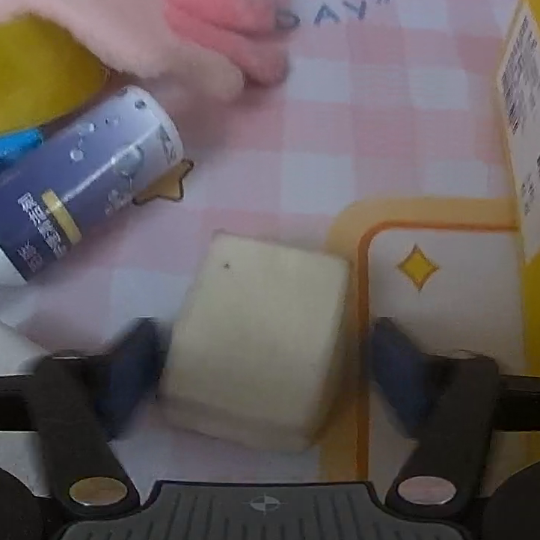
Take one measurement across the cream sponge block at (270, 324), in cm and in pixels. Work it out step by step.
Physical size: about 5.5 cm
Edge pixels: (244, 445), (287, 246)
Size in pixels = sqrt((287 - 244)^2 + (445 - 246)^2) = 204 px
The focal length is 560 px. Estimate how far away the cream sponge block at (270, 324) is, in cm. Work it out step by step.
Depth = focal length * physical size / size in pixels = 560 * 5.5 / 204 = 15.1 cm
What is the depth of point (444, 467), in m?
0.061
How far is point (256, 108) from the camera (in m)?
0.220
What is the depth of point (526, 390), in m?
0.082
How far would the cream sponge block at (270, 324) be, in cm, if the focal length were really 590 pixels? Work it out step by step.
Depth = focal length * physical size / size in pixels = 590 * 5.5 / 204 = 15.9 cm
